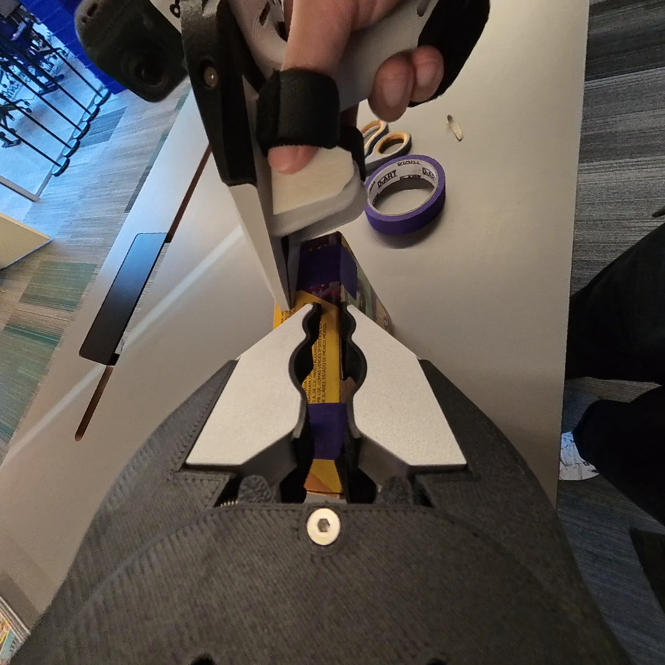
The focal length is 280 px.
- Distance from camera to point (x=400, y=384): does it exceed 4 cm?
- Yes
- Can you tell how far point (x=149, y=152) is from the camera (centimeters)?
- About 237.6 cm
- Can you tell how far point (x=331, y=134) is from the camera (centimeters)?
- About 11.4 cm
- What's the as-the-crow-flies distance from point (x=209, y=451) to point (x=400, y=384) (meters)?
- About 0.055 m
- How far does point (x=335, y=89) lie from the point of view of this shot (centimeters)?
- About 10.8 cm
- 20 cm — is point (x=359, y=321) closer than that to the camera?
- Yes
